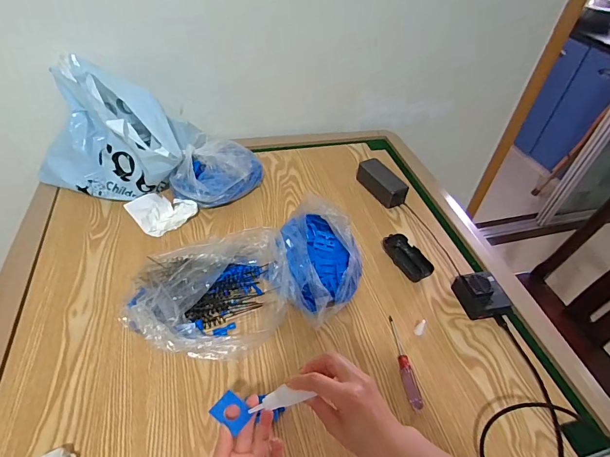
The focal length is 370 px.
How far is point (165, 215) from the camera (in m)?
0.73
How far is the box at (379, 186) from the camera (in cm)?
86.4
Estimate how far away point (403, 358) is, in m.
0.58
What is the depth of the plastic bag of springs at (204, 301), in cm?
61.8
